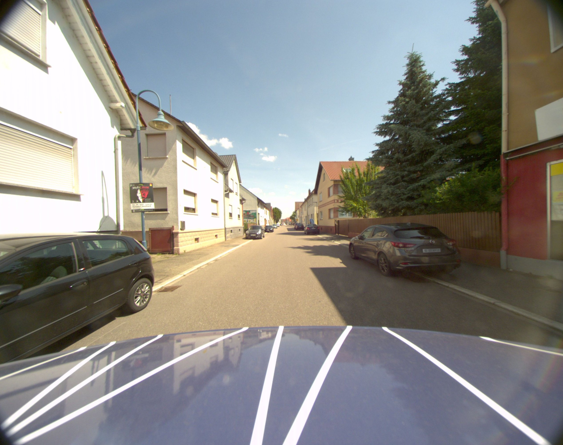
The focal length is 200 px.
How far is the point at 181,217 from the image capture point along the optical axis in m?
10.9

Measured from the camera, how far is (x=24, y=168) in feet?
14.4

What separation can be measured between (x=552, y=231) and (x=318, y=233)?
21866 millimetres

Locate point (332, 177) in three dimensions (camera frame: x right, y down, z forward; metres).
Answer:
(6.06, -5.35, 24.19)

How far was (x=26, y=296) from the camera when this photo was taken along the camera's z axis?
247 cm

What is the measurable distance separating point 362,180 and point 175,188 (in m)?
14.3

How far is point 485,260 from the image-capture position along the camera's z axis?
6117 millimetres

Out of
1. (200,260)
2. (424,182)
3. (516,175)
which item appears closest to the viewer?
(516,175)

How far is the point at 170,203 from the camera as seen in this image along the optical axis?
1045cm

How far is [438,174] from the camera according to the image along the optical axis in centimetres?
883

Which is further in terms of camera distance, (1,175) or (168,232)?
(168,232)

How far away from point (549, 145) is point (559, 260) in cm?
264

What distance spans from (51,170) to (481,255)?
12.1 meters

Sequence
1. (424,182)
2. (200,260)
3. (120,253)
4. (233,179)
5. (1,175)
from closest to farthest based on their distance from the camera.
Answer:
(120,253) → (1,175) → (424,182) → (200,260) → (233,179)

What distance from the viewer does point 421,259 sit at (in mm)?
4895

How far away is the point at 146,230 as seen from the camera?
10.6 metres

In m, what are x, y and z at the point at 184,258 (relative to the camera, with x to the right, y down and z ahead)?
(-4.79, 1.77, 9.94)

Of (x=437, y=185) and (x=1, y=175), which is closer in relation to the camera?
(x=1, y=175)

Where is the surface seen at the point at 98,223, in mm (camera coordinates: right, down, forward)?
(-5381, 42, 5928)

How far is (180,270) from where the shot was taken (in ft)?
24.9

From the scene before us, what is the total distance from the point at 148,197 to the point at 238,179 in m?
19.7

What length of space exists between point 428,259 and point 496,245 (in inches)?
110

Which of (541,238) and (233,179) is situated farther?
(233,179)
